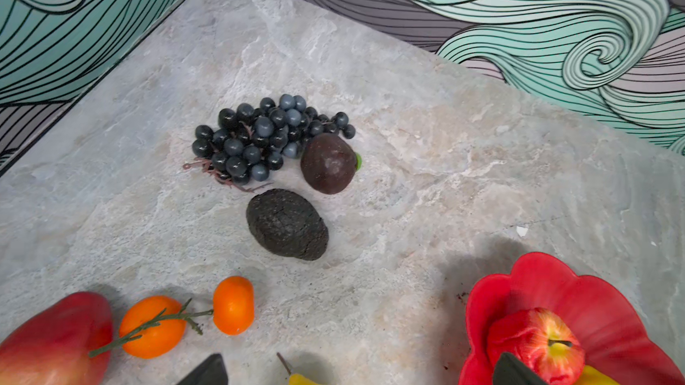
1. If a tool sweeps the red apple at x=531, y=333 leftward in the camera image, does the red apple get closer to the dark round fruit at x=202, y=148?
Yes
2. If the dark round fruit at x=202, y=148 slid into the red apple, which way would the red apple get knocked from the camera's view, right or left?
Right
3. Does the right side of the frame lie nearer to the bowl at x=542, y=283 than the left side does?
Yes
